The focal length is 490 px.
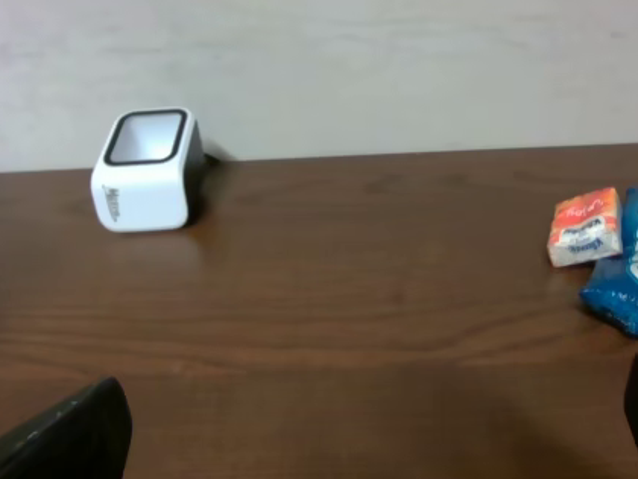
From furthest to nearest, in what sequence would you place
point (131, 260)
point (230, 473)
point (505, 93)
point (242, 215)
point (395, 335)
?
point (505, 93) → point (242, 215) → point (131, 260) → point (395, 335) → point (230, 473)

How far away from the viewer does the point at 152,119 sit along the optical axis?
0.526 metres

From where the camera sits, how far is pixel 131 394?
1.072ft

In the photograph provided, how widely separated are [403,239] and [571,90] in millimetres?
298

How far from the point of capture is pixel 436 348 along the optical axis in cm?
33.0

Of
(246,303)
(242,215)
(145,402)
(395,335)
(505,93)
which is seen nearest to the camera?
(145,402)

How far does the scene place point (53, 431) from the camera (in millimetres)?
79

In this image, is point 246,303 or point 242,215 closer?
point 246,303

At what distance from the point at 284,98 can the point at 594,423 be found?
1.511ft

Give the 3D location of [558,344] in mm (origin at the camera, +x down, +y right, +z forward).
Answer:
(71, 162, 320)

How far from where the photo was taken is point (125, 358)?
0.356 m

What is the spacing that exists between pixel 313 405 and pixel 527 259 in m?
0.221

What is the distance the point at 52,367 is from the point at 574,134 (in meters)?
0.586

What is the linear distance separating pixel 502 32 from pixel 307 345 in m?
0.409

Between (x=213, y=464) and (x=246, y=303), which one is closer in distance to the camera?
(x=213, y=464)

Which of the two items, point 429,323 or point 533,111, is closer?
point 429,323

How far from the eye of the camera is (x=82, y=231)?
515mm

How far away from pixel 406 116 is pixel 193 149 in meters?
0.248

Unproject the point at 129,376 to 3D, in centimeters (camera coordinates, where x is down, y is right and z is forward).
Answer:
(9.1, -12.5, 34.1)

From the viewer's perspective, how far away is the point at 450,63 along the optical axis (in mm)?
545

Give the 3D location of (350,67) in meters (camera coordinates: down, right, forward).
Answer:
(-0.197, 0.037, 0.559)

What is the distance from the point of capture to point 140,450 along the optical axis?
290mm

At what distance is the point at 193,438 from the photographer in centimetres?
29.3
